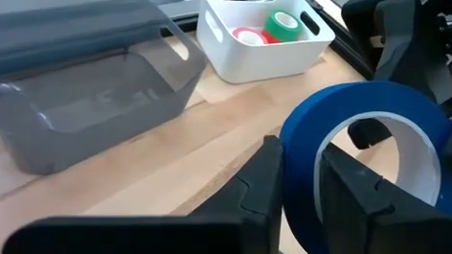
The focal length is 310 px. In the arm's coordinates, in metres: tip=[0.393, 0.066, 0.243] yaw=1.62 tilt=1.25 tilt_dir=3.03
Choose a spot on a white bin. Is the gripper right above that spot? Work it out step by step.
White bin: pixel (250, 57)
Going straight down, the gripper lands at: (299, 152)
Offset right in the image: about 0.037 m, ignoring height (the point only appears left of the landing spot because of the viewpoint)
Offset up in the image: about 0.320 m
Image right, in the arm's axes = (cos(yaw), sin(yaw)) = (cos(1.62), sin(1.62)) = (-0.049, 0.999)
Image up, in the arm's axes = (-sin(yaw), cos(yaw)) = (-0.999, -0.049)
Move = offset right * image right + offset up * image up = 0.037 * (-0.049, 0.999) + 0.320 * (-0.999, -0.049) = (-0.321, 0.021) m
Goal = tip + move = (0.393, 0.066) + (-0.321, 0.021) = (0.072, 0.087) m
Length of the move = sqrt((-0.321)^2 + 0.021^2) = 0.322 m
Lined up (within 0.02 m)? 0.322 >= 0.02, so no
